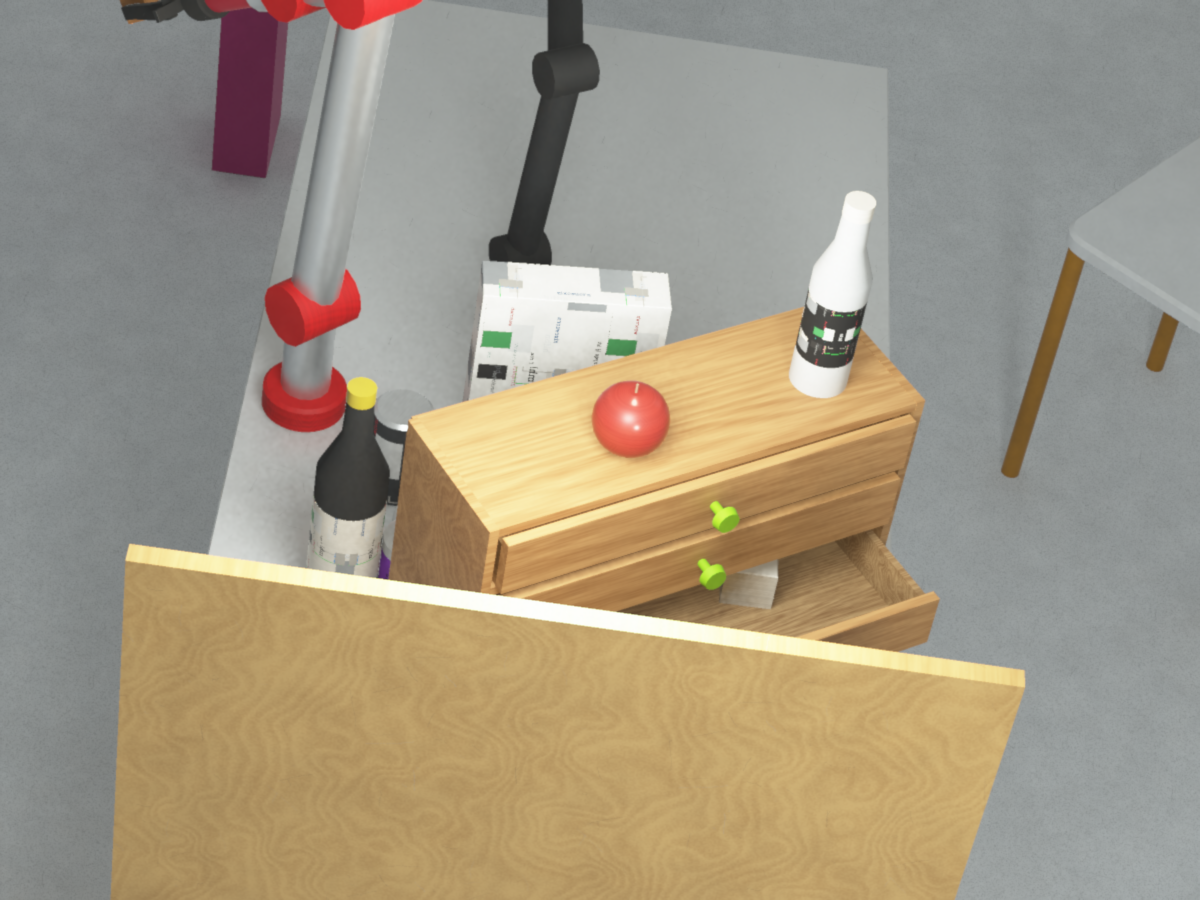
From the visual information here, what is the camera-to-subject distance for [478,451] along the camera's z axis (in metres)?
3.026

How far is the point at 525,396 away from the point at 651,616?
0.959 feet

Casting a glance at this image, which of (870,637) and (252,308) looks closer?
(870,637)

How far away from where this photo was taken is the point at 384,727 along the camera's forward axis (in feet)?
8.948

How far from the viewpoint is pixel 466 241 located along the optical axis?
3.788 meters

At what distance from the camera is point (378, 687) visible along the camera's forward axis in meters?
2.693

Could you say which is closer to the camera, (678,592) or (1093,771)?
(678,592)

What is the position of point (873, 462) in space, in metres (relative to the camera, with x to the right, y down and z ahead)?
(0.279, 0.013, 3.175)

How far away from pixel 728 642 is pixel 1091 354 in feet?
7.747

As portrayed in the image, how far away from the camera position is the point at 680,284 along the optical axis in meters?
3.782

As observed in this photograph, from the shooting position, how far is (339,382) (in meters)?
3.517

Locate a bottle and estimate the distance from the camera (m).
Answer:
(835, 305), 3.071 m

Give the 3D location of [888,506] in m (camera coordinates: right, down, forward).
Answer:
(0.300, 0.059, 3.243)

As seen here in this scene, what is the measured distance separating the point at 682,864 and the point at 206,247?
2181mm

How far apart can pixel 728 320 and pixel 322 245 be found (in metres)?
0.617

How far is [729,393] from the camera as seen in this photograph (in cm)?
313.9

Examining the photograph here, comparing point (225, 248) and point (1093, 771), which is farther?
point (225, 248)

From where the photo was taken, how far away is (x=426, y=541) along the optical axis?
308.3 centimetres
